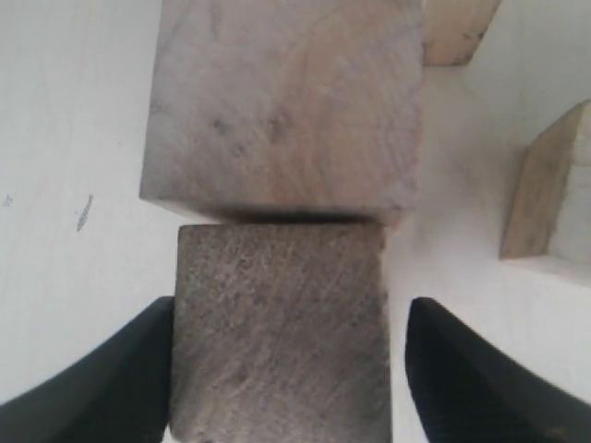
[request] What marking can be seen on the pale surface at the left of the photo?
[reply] Short dark streaks
[request] What's the distance from my viewpoint to the larger pale wooden cube seen at (282, 101)?
[reply] About 95 mm
[request] At what distance from the camera does the spot at (249, 212) appear?
[reply] About 100 mm
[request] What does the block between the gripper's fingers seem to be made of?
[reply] It seems to be made of wood.
[request] How far is the larger pale wooden cube seen at (282, 101) from the spot at (503, 274)?
[reply] About 93 mm
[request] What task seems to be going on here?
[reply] Picking up or placing a block
